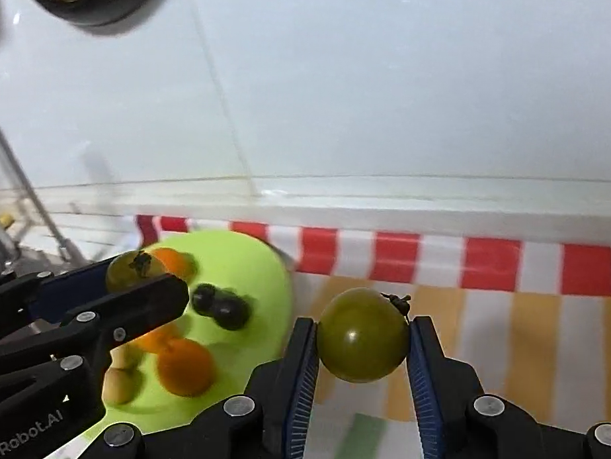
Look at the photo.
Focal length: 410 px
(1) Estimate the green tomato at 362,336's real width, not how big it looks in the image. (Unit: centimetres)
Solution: approximately 2.6 cm
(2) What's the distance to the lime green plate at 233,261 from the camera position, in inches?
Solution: approximately 13.0 in
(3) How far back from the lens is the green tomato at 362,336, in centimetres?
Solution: approximately 10.5 cm
